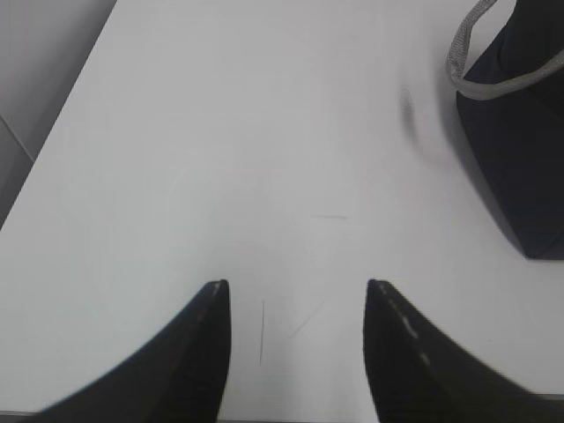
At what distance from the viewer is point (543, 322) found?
36.3 centimetres

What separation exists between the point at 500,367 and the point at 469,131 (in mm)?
233

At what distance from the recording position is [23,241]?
1.351 ft

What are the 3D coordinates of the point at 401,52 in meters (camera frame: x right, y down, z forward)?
(0.158, -0.191, 0.577)

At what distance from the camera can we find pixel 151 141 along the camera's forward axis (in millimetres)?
485

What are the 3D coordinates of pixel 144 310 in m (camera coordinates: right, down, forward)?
(-0.117, 0.097, 0.371)

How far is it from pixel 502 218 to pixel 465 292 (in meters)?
0.093

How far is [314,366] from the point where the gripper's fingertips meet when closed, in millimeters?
246

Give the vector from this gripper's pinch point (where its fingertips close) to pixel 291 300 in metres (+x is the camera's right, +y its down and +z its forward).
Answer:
(0.005, 0.054, 0.256)

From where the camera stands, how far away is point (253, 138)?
48.7cm

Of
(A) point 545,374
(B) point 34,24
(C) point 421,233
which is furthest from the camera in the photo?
(B) point 34,24

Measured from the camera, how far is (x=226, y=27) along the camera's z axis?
0.612 metres

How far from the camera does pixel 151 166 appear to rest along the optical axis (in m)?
0.464

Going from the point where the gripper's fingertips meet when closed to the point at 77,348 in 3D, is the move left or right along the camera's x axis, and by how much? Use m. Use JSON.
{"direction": "left", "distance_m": 0.168}

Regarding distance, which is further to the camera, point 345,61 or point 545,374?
point 345,61

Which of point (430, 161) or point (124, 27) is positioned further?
point (124, 27)

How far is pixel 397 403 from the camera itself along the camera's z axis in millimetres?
88

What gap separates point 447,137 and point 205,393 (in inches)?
17.87

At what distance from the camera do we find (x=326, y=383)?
0.336 m

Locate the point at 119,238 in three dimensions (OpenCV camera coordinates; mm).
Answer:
(-154, 39, 412)

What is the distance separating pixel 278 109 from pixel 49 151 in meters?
0.257

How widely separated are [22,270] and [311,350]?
0.875ft

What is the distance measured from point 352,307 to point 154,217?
0.678ft

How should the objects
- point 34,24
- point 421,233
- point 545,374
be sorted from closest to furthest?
1. point 545,374
2. point 421,233
3. point 34,24

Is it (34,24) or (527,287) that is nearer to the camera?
(527,287)

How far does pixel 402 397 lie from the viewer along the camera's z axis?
0.275ft

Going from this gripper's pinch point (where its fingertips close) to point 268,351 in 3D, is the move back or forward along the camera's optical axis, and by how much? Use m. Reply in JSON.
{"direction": "forward", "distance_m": 0.231}
